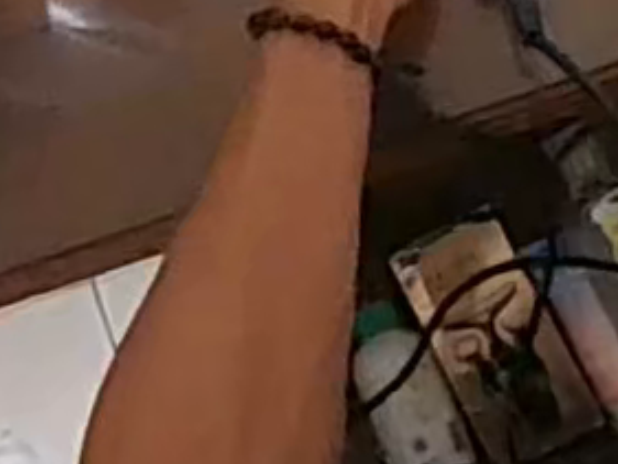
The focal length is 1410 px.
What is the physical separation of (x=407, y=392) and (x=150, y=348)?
0.353 m

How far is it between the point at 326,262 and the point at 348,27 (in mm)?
103

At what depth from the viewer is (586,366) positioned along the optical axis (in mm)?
782

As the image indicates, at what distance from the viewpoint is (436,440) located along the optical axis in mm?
786

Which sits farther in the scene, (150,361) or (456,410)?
(456,410)

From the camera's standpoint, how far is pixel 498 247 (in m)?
0.777

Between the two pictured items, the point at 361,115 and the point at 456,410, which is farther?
the point at 456,410

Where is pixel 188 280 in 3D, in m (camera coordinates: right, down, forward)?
(-0.039, 0.016, 0.468)

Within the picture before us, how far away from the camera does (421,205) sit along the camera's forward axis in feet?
2.567

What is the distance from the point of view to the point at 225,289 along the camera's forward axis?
0.465m

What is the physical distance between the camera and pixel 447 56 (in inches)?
29.93

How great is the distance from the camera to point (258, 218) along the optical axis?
18.93 inches

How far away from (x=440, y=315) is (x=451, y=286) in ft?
0.056

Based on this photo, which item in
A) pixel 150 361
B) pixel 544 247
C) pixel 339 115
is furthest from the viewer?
pixel 544 247

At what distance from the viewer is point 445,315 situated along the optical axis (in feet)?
2.575

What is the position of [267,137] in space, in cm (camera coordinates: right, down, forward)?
(-1.4, -3.3, 49.7)

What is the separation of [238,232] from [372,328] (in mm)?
332

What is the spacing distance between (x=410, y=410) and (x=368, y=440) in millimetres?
29

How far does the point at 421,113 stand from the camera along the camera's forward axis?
76.7 centimetres

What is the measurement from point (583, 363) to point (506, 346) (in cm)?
4.5

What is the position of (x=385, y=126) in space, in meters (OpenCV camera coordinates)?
(0.043, -0.058, 0.775)

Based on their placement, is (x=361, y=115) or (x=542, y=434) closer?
(x=361, y=115)

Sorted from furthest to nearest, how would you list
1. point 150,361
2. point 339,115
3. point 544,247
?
point 544,247 > point 339,115 > point 150,361
